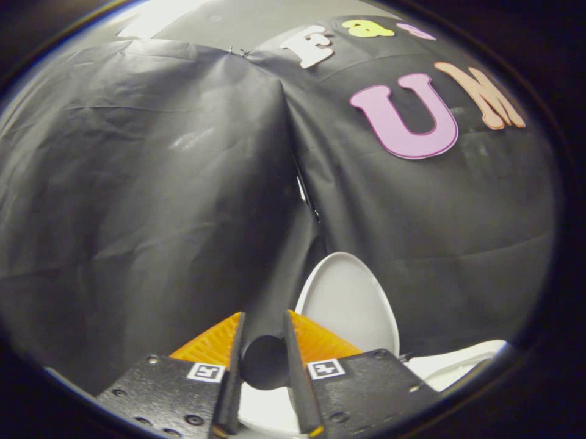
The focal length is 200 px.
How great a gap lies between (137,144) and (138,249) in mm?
277

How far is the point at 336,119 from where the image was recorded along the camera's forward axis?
0.583m

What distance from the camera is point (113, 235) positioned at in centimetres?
24.7

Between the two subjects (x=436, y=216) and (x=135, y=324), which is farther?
(x=436, y=216)

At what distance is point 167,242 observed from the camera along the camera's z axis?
294 millimetres

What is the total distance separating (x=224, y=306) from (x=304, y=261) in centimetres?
21.5

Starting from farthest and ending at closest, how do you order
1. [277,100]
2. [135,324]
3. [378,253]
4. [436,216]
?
[277,100], [378,253], [436,216], [135,324]

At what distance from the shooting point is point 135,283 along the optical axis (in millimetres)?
244

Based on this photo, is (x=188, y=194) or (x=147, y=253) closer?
(x=147, y=253)

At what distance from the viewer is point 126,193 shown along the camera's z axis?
0.280 meters

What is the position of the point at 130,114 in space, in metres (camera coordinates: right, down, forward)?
(-0.405, -0.324, 0.299)

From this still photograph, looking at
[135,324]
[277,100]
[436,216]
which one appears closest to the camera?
[135,324]

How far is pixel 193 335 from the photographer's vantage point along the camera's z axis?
0.261 m

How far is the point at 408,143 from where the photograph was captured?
0.439 metres

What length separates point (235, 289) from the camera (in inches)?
13.37

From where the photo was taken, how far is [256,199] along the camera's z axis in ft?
1.396

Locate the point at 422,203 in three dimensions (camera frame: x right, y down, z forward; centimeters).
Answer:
(34.3, -5.0, 43.4)

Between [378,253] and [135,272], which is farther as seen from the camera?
[378,253]

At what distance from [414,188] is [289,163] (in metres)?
0.369

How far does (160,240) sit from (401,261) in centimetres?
57.0

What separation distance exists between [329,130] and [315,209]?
320 millimetres

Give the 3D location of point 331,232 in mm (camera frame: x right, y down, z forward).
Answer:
(110, 42, 550)

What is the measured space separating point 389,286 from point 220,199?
51.3cm
